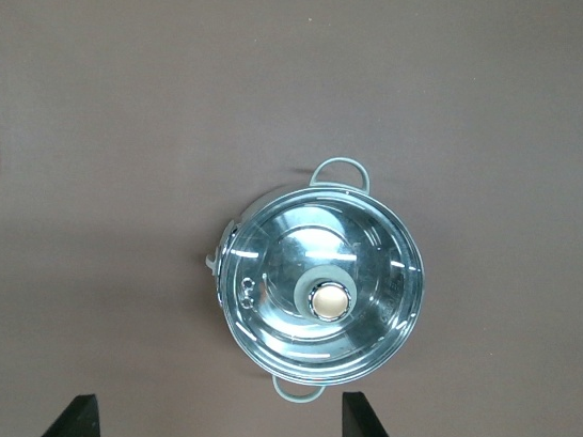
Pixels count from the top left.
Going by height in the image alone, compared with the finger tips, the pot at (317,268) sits higher.
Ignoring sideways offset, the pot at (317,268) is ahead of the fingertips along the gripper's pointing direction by 0.303 m.
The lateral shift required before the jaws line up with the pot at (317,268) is 0.092 m to the right.
